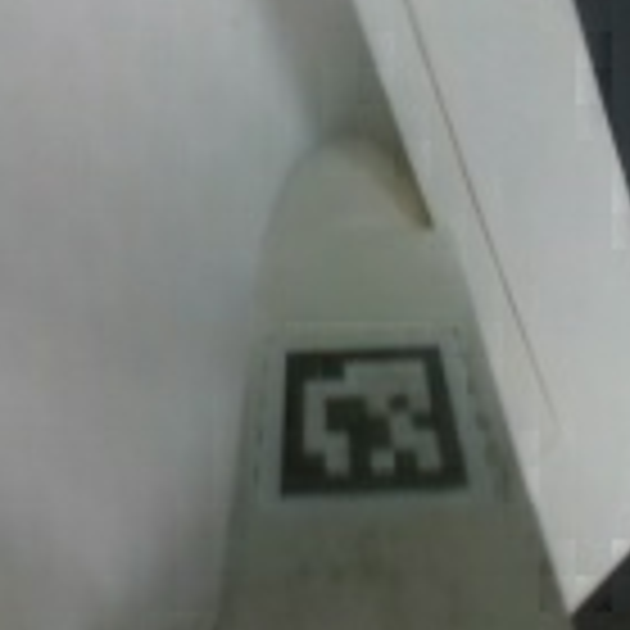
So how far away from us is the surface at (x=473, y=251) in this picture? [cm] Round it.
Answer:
12 centimetres or so.
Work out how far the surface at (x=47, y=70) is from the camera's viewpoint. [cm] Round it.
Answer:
It's about 14 centimetres away.
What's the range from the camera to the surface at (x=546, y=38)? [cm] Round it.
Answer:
About 11 centimetres.
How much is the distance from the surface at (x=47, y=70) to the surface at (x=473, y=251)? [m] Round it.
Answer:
Straight line: 0.08 metres.
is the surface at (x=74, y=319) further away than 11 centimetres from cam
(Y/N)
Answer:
Y
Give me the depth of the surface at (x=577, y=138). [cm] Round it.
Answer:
I'd say 11 centimetres.
